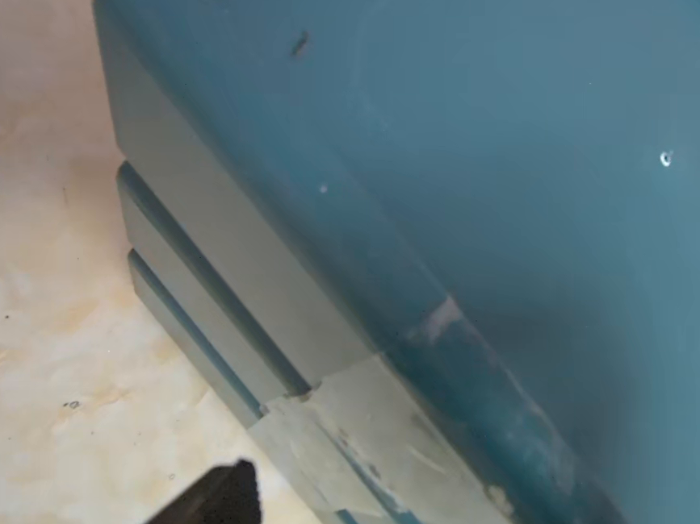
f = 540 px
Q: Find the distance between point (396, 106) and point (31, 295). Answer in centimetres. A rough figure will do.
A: 24
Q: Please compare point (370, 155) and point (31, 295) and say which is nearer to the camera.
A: point (370, 155)
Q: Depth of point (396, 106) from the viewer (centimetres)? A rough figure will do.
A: 11
